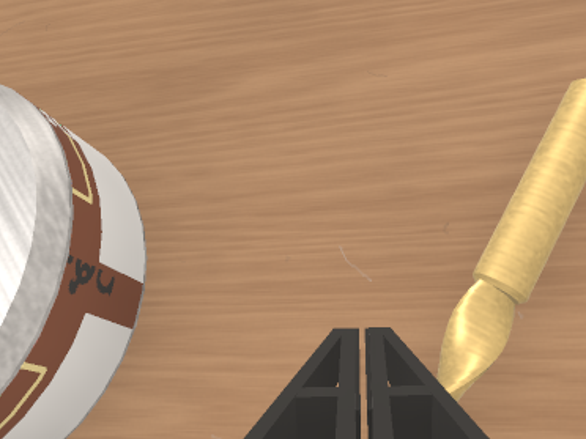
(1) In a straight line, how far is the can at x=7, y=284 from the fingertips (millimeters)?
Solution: ~62 mm.
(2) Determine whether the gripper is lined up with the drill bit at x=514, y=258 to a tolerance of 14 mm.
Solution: No.
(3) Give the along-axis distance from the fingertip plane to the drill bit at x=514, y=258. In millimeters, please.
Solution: ~6 mm.
